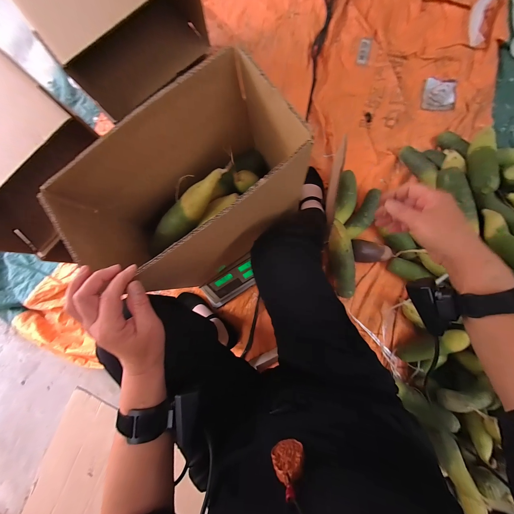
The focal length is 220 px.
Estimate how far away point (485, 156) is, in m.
0.575
